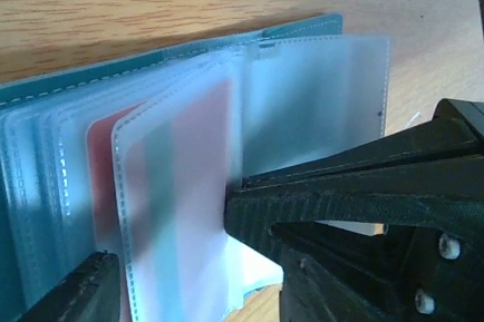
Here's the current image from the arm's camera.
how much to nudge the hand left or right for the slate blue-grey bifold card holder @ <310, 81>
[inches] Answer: right: 1.5 inches
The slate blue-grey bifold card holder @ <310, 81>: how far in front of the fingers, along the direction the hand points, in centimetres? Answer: 7.2 centimetres
